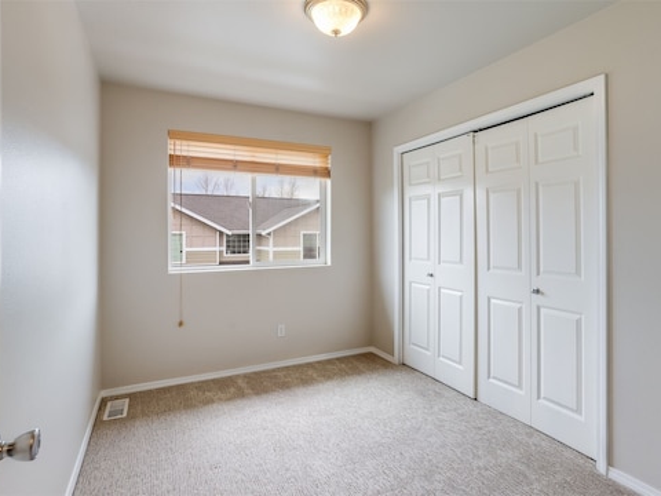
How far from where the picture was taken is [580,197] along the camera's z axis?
224cm

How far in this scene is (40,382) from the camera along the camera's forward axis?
5.02 ft

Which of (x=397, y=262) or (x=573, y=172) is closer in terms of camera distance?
(x=573, y=172)

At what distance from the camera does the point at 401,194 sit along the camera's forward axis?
387cm

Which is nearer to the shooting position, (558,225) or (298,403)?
(558,225)

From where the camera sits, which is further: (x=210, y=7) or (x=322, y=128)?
(x=322, y=128)

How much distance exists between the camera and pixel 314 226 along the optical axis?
4169mm

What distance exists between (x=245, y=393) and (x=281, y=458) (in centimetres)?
104

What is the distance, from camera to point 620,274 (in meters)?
2.01

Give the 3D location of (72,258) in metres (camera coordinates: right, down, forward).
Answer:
(-1.33, 0.05, 2.14)

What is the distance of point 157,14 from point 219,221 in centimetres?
183

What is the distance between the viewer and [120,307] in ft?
10.9

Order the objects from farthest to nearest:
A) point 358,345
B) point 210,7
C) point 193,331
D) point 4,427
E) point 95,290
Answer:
point 358,345 → point 193,331 → point 95,290 → point 210,7 → point 4,427

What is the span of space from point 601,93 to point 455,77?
1.20 metres

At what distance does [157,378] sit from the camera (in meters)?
3.47

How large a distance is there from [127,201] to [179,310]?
100 cm

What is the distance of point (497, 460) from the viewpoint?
7.30ft

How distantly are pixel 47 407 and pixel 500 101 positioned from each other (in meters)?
3.06

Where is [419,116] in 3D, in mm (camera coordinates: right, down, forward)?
(820, -1202, 3558)

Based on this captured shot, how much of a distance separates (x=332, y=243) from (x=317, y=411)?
175cm

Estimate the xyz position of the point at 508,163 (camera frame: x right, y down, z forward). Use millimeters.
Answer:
(1270, -600, 2716)

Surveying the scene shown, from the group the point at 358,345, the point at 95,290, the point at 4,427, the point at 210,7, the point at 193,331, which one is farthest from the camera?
the point at 358,345

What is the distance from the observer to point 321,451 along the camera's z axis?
2403mm
